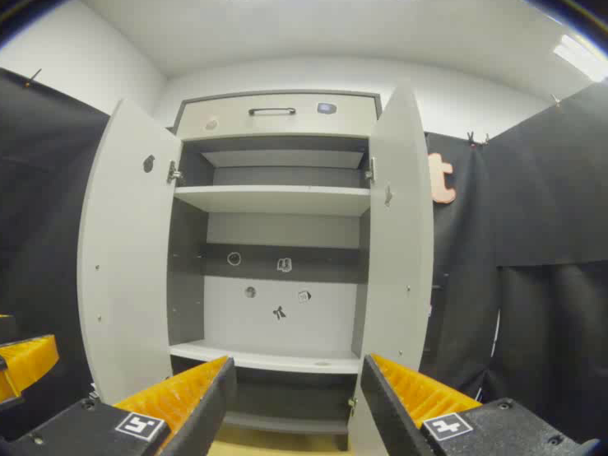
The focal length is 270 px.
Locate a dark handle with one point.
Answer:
[272,109]

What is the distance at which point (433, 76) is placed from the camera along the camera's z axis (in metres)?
1.363

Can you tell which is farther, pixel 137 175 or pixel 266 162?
pixel 266 162

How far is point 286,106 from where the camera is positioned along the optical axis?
0.611 m

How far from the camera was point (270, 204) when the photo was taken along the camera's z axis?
2.335 feet

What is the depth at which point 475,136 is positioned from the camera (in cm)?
120.8

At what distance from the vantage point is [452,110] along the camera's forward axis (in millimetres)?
1268

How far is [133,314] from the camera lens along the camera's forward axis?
411 mm

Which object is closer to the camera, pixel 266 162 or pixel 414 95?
pixel 414 95

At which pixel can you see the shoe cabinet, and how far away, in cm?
(275,284), 81.0 cm

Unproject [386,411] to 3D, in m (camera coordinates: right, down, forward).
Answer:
(0.040, 0.093, 0.088)

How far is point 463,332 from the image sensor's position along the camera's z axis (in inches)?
37.38

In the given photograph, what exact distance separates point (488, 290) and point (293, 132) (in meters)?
1.112

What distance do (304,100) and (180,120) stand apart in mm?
334

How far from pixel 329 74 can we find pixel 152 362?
1816 mm

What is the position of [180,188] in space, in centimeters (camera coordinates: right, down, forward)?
(-29.8, -11.5, 58.7)

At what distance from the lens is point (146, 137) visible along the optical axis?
17.47 inches

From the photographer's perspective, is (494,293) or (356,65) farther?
(356,65)

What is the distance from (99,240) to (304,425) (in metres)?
0.654
